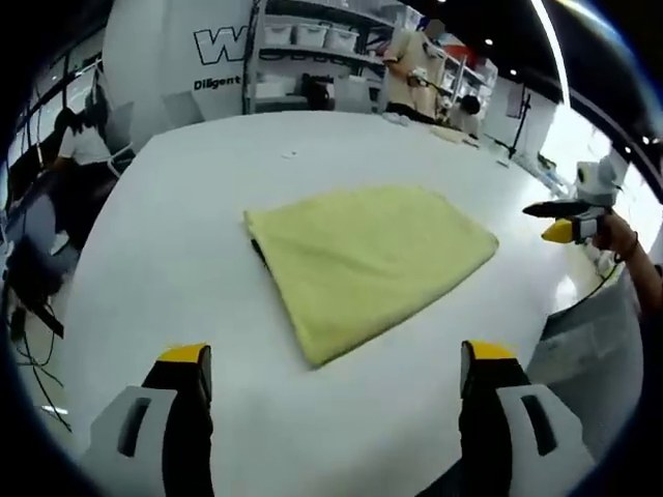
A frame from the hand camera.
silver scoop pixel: Not in this picture.
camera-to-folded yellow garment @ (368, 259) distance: 0.263 meters.
